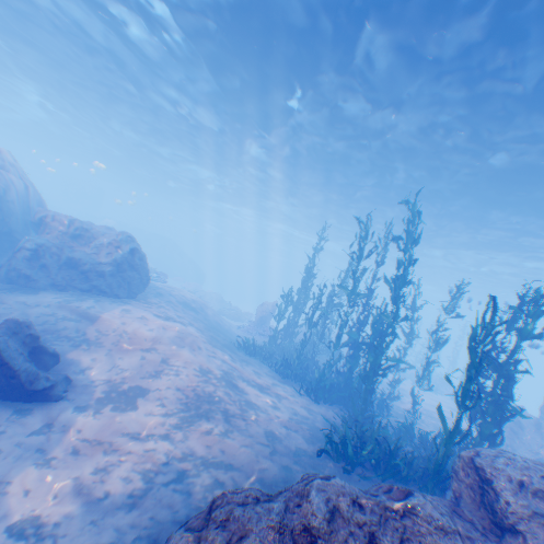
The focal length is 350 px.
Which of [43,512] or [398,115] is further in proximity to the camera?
[398,115]

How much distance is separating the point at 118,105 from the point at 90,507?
2814cm

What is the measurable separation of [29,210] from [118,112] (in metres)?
14.1

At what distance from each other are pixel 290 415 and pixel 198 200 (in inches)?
1759

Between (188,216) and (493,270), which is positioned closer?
(493,270)

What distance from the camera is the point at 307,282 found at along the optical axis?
19781 mm

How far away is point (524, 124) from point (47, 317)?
1871 cm

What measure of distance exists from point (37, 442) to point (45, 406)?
128 centimetres

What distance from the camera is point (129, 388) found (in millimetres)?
8905

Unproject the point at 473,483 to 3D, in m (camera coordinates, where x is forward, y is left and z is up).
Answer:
(5.50, -3.39, -3.56)

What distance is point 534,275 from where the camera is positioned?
30205mm

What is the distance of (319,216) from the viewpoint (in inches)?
1440

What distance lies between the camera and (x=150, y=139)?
3222 centimetres

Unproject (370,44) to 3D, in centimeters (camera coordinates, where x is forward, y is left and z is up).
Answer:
(1293, -356, 809)

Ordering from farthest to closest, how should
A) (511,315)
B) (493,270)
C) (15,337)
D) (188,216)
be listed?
(188,216)
(493,270)
(511,315)
(15,337)

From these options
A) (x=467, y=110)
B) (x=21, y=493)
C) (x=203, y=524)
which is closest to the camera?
(x=203, y=524)

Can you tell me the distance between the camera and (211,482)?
6.32 m

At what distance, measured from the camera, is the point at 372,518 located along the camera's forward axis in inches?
166

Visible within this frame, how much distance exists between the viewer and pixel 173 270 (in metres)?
50.3

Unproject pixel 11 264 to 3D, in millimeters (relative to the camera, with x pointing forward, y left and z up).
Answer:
(13884, 9863, 233)

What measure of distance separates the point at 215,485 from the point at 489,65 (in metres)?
14.7

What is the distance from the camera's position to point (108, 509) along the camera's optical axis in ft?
18.4

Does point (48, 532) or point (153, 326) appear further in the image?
point (153, 326)
